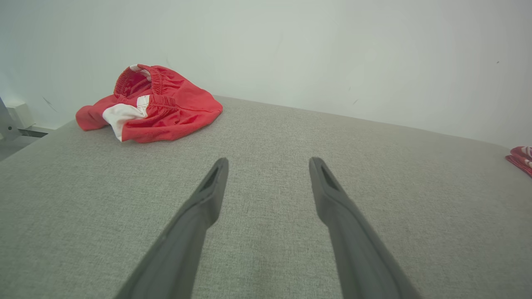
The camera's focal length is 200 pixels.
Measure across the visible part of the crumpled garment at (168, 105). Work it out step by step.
Real size ≈ 22.1 cm
Edge pixels: (98, 100), (222, 109)
Size in the image = √((222 − 98)² + (109 − 100)²) = 124 px
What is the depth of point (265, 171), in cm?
25.2
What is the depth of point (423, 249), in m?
0.20
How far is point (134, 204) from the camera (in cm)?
19.6
